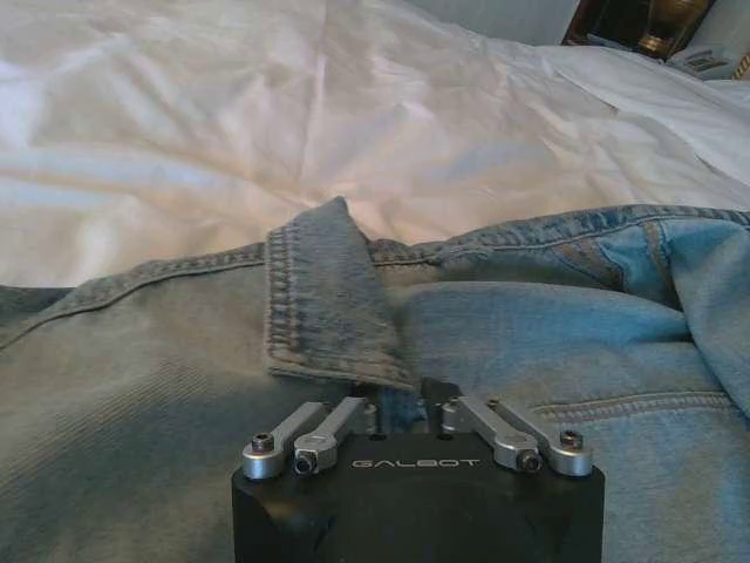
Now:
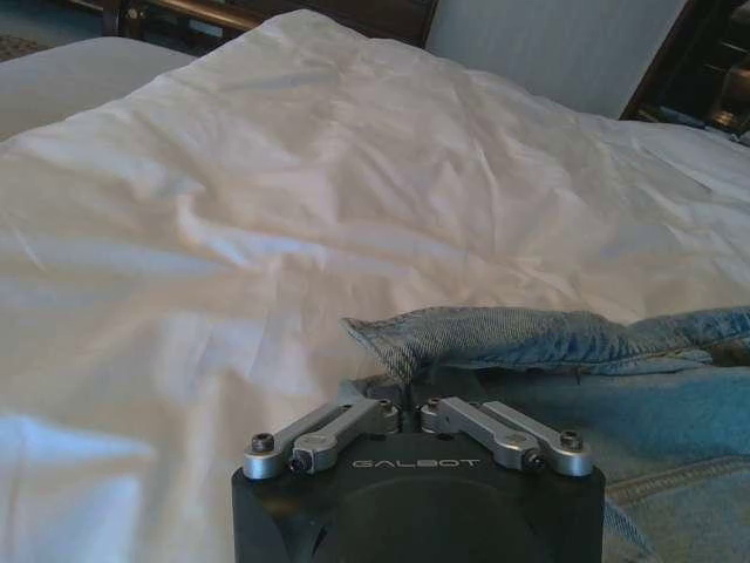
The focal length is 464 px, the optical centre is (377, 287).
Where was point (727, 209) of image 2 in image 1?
[620, 123]
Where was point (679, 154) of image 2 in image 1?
[589, 74]
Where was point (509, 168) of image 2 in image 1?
[354, 84]
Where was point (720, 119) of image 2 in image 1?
[647, 44]
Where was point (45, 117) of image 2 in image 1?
out of view
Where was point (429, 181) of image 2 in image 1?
[224, 97]
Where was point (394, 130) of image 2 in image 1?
[209, 45]
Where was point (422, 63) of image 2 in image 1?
out of view
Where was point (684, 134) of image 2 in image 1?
[598, 53]
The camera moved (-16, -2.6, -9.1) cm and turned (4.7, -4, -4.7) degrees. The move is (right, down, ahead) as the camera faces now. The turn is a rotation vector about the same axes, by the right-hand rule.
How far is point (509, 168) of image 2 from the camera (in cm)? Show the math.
Match in image 1: (354, 84)
Lens distortion: small
Corrected for the turn = (354, 84) rotated by (-4.7, 4, 4.7) degrees = (401, 128)
Parallax in x = 401 − 509 = -108 px
Pixels from centre = 401 − 377 = 24 px
Depth = (focal length × move right − pixels from centre × move ahead) ÷ parallax = (464 × (-16) − 24 × (-9.1)) ÷ (-108) = (-7424 − (-218.4)) ÷ (-108) = -7205.6 ÷ (-108) = 66.7 cm
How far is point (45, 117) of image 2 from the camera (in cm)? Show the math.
Match in image 1: out of view, so can't triangulate
Depth by eye ≈ 77.9 cm
